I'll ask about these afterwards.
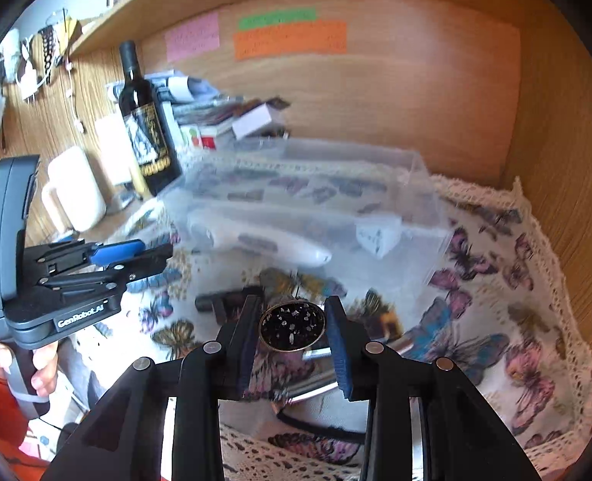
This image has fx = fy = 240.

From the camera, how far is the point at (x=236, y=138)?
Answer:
370 mm
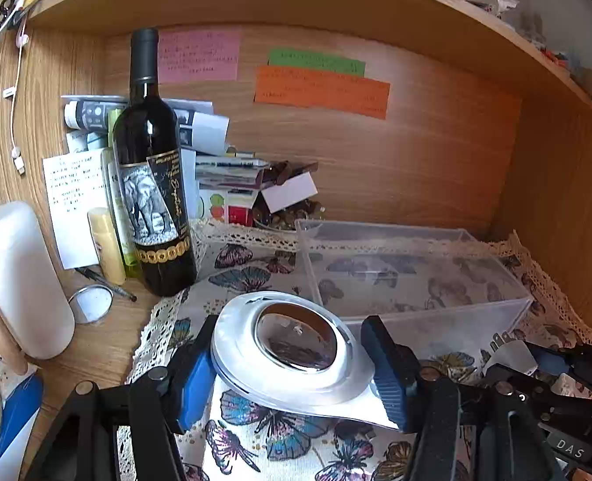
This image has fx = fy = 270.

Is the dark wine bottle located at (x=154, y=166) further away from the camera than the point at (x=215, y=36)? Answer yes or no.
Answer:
No
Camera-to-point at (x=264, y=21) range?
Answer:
288 mm
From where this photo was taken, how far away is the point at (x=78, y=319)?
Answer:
226 mm
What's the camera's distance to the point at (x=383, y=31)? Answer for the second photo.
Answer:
270 mm
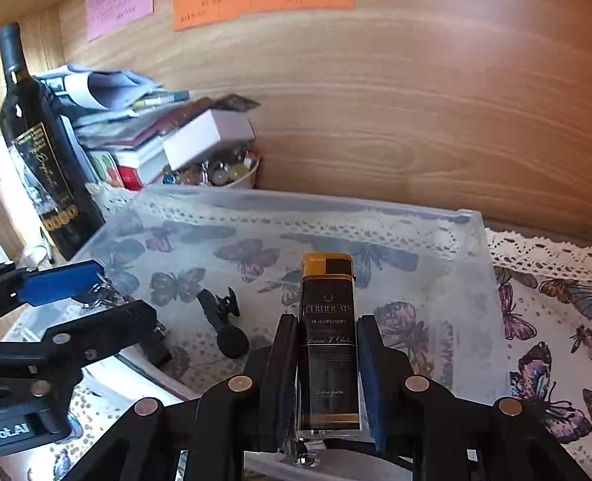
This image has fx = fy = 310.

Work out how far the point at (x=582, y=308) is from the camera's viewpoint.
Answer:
171 mm
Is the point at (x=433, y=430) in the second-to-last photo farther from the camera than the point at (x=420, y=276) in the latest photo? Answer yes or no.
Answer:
No
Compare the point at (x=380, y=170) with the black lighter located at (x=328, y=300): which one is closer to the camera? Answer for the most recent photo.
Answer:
The black lighter located at (x=328, y=300)
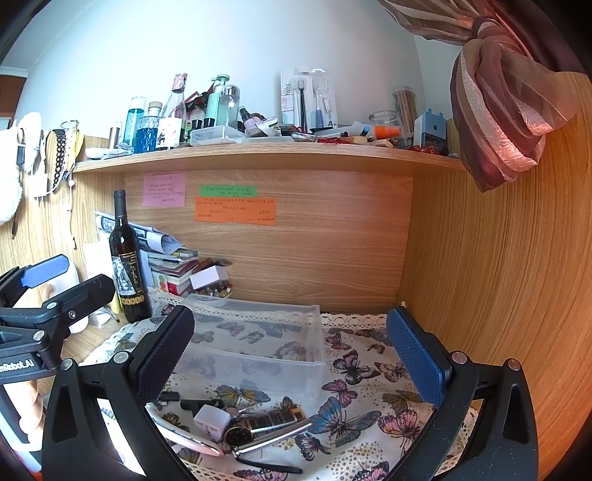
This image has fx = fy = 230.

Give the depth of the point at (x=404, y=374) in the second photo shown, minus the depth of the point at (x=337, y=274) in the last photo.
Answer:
-460 mm
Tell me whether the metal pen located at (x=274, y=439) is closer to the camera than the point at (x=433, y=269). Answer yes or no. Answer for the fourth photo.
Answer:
Yes
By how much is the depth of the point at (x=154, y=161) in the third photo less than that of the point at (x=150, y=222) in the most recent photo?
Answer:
247 mm
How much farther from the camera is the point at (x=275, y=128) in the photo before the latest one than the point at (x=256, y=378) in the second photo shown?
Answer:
248 mm
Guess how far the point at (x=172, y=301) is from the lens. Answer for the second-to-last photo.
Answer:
233 mm
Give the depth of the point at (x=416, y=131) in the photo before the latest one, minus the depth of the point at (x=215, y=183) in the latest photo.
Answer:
-237 mm
